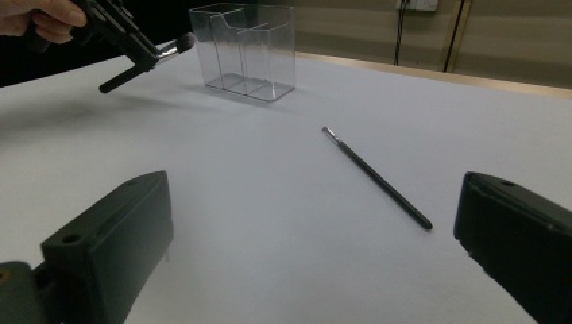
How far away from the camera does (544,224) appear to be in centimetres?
6.2

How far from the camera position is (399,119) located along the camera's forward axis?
313 mm

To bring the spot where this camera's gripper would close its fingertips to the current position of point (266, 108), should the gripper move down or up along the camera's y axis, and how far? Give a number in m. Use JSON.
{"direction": "up", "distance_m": 0.070}

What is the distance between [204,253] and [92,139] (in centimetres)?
21.9

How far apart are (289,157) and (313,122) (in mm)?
70

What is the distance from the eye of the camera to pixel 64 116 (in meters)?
0.36

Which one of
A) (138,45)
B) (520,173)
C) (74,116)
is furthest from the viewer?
(74,116)

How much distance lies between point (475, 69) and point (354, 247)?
146.7 centimetres

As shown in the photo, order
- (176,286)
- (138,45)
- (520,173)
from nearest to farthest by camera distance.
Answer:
1. (176,286)
2. (520,173)
3. (138,45)

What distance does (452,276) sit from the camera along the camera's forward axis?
164 millimetres

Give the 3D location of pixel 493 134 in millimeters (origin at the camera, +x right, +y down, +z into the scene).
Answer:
(200, -26, 281)

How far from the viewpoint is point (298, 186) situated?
235mm

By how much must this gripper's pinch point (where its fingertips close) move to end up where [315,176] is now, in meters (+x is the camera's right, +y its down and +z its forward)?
(0.016, 0.006, 0.132)

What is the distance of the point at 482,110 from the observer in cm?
32.2

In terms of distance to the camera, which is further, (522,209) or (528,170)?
(528,170)

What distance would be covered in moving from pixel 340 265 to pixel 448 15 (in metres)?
1.44

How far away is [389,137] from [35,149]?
0.36 m

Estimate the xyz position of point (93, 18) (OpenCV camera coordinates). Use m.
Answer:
(-0.201, -0.150, 0.304)

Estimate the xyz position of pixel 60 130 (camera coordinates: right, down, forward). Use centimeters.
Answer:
(-26.1, -3.6, 33.7)

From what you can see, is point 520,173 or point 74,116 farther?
point 74,116

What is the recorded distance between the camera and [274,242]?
0.19 m

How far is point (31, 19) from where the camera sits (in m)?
0.32

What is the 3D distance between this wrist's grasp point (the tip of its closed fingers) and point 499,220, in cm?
6.0

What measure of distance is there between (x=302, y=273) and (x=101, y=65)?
56.7 centimetres

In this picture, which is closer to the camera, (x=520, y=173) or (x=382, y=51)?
(x=520, y=173)

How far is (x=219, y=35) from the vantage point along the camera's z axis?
355mm

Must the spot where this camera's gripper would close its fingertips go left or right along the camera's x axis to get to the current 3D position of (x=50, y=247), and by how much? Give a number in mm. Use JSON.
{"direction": "left", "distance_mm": 53}
